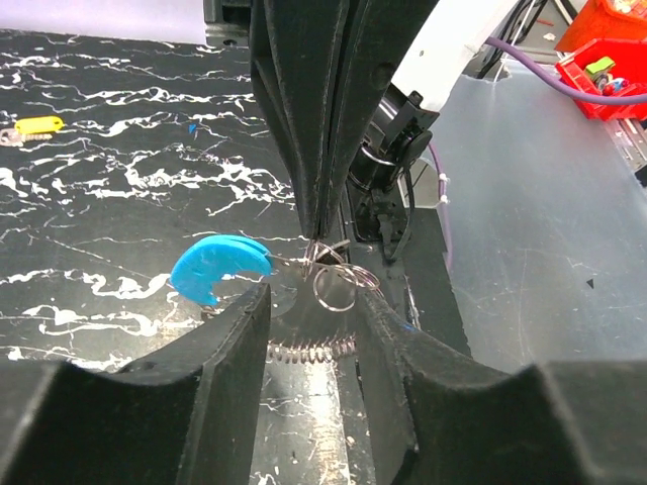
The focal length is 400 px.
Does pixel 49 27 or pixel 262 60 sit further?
pixel 49 27

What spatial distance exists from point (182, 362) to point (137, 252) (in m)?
0.379

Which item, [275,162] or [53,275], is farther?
[275,162]

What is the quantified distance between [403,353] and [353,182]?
43.4cm

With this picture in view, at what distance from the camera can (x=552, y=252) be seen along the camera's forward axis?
0.524m

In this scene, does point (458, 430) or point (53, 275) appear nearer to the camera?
point (458, 430)

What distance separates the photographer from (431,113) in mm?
402

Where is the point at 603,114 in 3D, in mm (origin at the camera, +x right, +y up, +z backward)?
(496, 226, -676)

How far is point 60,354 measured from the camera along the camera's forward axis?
1.166 feet

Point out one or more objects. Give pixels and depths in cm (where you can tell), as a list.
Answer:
- ring (334, 285)
- blue clip (215, 266): 21.1 cm
- coil (307, 351)
- yellow-tagged key (32, 125): 46.8 cm

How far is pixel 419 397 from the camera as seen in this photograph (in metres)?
0.055

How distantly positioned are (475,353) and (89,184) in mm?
470

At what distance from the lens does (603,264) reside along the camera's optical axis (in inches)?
20.91

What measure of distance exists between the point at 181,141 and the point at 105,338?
256mm

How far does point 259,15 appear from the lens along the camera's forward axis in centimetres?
12.8

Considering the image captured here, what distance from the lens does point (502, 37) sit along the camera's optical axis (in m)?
0.644

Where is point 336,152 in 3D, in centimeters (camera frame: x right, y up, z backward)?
(0.7, 3.5, -14.7)

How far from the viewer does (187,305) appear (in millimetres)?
398
